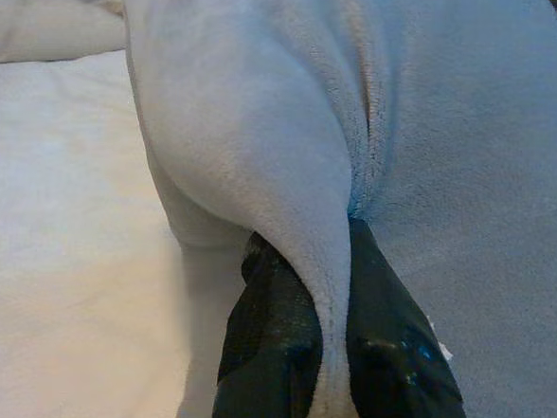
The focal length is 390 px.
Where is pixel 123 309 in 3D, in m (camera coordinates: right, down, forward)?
(-0.131, 0.085, 0.327)

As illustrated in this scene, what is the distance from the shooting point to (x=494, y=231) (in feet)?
0.326

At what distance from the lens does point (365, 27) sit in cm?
9.6

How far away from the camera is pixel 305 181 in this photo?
7.1 cm

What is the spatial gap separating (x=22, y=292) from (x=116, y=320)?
100 mm

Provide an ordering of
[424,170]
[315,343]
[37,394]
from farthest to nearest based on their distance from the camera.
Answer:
[37,394]
[424,170]
[315,343]

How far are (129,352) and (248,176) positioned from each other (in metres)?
0.276

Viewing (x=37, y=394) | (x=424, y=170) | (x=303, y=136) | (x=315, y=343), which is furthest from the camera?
(x=37, y=394)

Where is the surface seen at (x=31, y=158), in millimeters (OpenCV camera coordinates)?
(-341, -69, 536)

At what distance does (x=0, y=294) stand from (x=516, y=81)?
0.407 m

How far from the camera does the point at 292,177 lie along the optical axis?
0.231ft

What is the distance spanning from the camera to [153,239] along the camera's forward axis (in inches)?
15.61

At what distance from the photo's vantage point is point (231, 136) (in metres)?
0.075

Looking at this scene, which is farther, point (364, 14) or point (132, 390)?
point (132, 390)

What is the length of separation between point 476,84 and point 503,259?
0.047 meters

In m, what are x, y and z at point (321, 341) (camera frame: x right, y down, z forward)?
(0.007, 0.021, 0.060)

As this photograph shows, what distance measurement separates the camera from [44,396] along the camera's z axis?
27.0 cm

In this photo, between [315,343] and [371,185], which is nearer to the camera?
[315,343]

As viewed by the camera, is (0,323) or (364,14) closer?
(364,14)

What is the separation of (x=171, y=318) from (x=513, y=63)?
0.293m

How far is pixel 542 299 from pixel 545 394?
0.021 metres

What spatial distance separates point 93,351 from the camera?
29.6cm

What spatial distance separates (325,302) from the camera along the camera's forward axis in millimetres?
62
